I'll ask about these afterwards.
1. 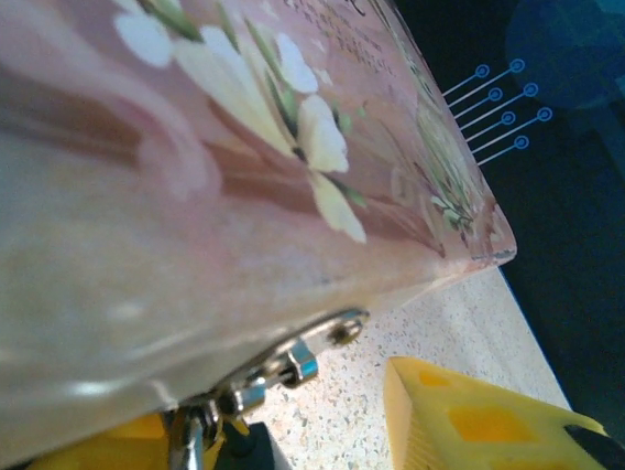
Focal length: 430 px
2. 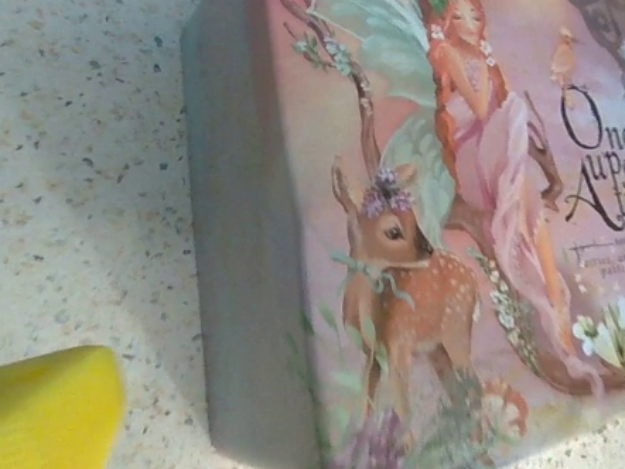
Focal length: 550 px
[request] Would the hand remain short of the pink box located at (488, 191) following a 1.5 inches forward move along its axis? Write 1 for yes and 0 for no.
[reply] 1
